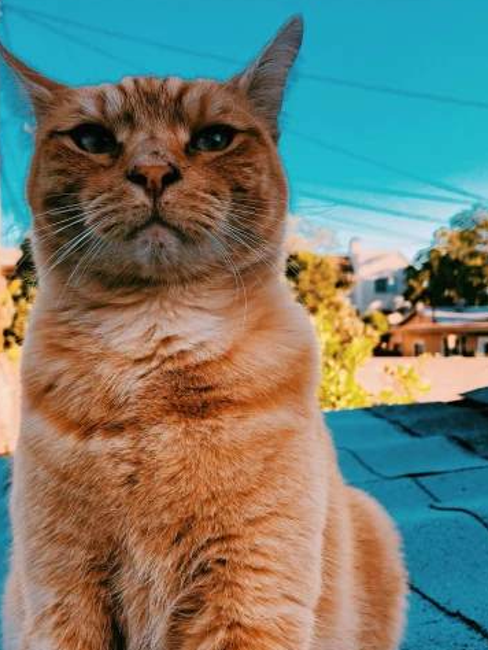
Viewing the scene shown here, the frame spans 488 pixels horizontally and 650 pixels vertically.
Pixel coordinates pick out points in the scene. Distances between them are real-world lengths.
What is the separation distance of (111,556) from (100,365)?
1.11 feet

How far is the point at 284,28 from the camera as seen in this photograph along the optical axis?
5.49 feet

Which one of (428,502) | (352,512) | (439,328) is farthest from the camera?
(439,328)

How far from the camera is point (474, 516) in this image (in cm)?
272

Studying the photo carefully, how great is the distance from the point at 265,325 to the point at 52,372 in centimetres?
43

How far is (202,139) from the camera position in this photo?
58.6 inches

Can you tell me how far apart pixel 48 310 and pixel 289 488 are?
60 centimetres

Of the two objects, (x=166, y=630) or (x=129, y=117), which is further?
(x=129, y=117)

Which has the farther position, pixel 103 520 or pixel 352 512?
pixel 352 512

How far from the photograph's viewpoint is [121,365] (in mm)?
1287

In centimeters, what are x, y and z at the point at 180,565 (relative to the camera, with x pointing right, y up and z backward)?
(-11, -41, -121)

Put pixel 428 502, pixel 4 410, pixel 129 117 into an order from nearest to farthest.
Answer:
pixel 129 117
pixel 428 502
pixel 4 410

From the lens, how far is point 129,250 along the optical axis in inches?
51.7

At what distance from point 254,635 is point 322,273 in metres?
22.4

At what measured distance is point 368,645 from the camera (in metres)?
1.58

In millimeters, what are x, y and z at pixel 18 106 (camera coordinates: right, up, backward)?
(-563, 547, -1700)

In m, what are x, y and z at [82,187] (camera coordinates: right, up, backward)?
(-0.33, 0.28, -1.39)

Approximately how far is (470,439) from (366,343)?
13.9 ft

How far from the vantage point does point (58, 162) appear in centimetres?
144

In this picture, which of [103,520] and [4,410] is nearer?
[103,520]

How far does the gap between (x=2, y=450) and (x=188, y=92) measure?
25.3ft

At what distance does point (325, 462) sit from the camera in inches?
55.3

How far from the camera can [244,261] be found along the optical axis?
1.42m
